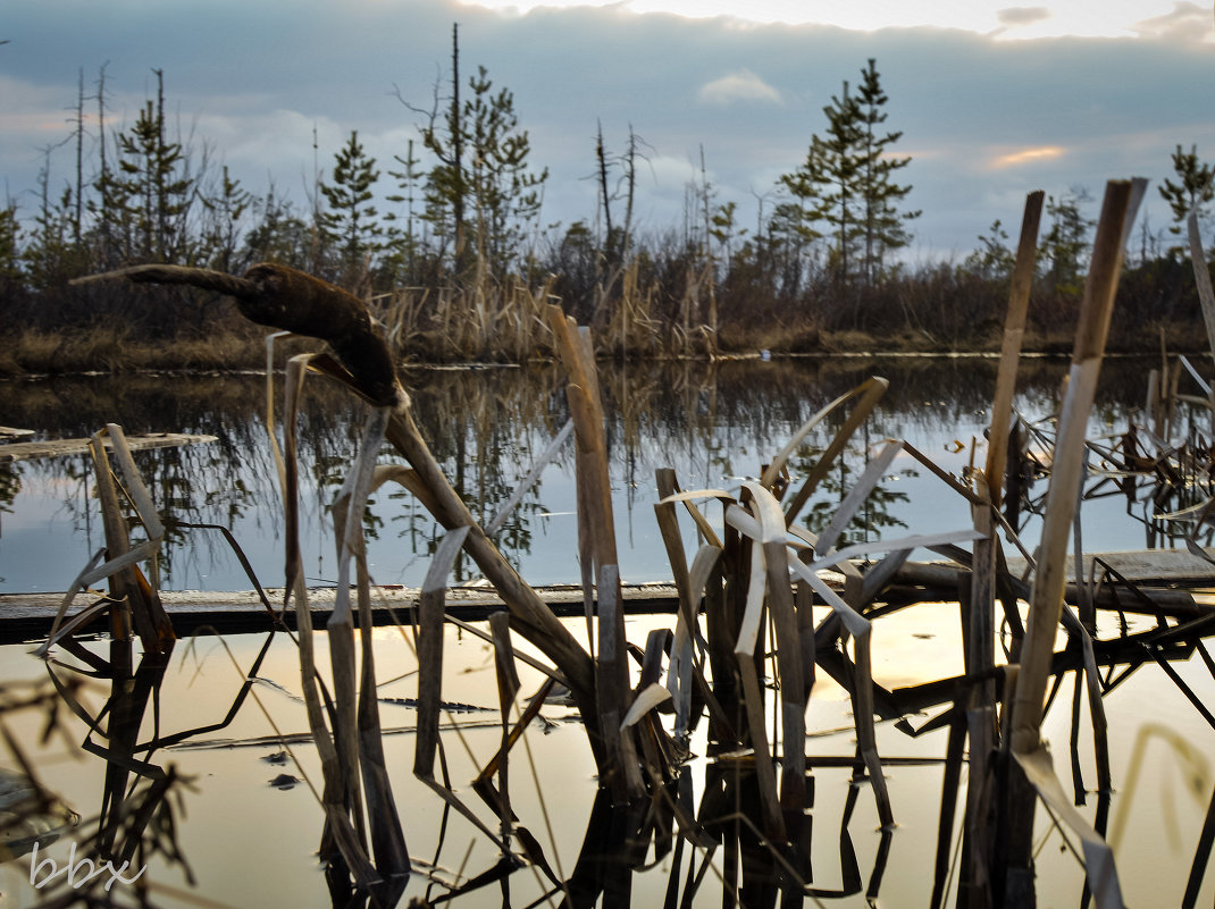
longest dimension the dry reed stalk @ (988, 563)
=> About 37.0 centimeters
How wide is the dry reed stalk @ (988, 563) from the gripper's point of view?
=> About 1.3 centimeters
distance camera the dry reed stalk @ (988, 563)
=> About 92.2 centimeters
